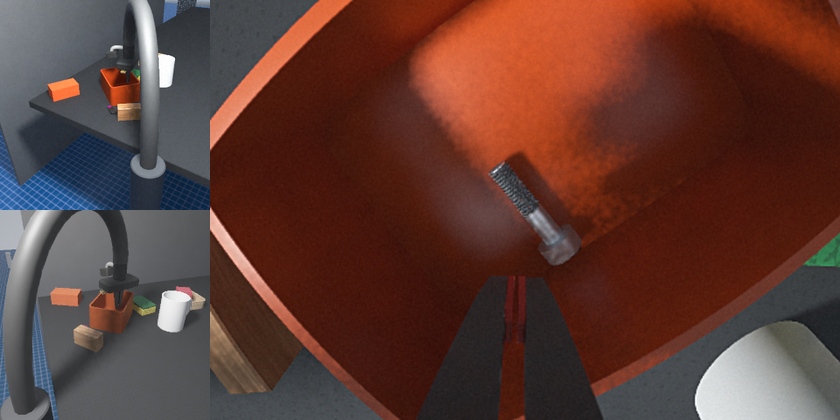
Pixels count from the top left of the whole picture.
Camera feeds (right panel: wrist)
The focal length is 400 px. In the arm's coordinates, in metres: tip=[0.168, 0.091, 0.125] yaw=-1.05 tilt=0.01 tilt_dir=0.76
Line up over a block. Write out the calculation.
Block: pixel (222, 313)
Spot straight below the gripper: (518, 215)
Gap right in the picture ≈ -0.120 m
Gap up in the picture ≈ -0.038 m
Picture right, in the arm's axes = (cos(yaw), sin(yaw)) = (cos(-1.05), sin(-1.05)) = (0.498, -0.867)
Picture up, in the arm's axes = (-sin(yaw), cos(yaw)) = (0.867, 0.498)
Move = gap right × picture right + gap up × picture up = -0.120 × (0.498, -0.867) + (-0.038) × (0.867, 0.498) = (-0.093, 0.085) m
Goal = tip + move = (0.168, 0.091) + (-0.093, 0.085) = (0.075, 0.176) m
Length of the move = √((-0.093)² + 0.085²) = 0.126 m
Lined up to begin with (within 0.02 m)? 0.126 ≥ 0.02, so no
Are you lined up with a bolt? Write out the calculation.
Bolt: pixel (553, 237)
Spot straight below the gripper: (518, 215)
Gap right in the picture ≈ 0.013 m
Gap up in the picture ≈ -0.004 m
Picture right, in the arm's axes = (cos(yaw), sin(yaw)) = (cos(-1.05), sin(-1.05)) = (0.498, -0.867)
Picture up, in the arm's axes = (-sin(yaw), cos(yaw)) = (0.867, 0.498)
Move = gap right × picture right + gap up × picture up = 0.013 × (0.498, -0.867) + (-0.004) × (0.867, 0.498) = (0.003, -0.013) m
Goal = tip + move = (0.168, 0.091) + (0.003, -0.013) = (0.171, 0.078) m
Length of the move = √(0.003² + (-0.013)²) = 0.013 m
Lined up (within 0.02 m)? 0.013 < 0.02, so yes
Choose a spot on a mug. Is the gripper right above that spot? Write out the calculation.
Mug: pixel (778, 397)
Spot straight below the gripper: (518, 215)
Gap right in the picture ≈ 0.118 m
Gap up in the picture ≈ -0.070 m
Picture right, in the arm's axes = (cos(yaw), sin(yaw)) = (cos(-1.05), sin(-1.05)) = (0.498, -0.867)
Picture up, in the arm's axes = (-sin(yaw), cos(yaw)) = (0.867, 0.498)
Move = gap right × picture right + gap up × picture up = 0.118 × (0.498, -0.867) + (-0.070) × (0.867, 0.498) = (-0.002, -0.137) m
Goal = tip + move = (0.168, 0.091) + (-0.002, -0.137) = (0.166, -0.046) m
Length of the move = √((-0.002)² + (-0.137)²) = 0.137 m
Lined up (within 0.02 m)? 0.137 ≥ 0.02, so no
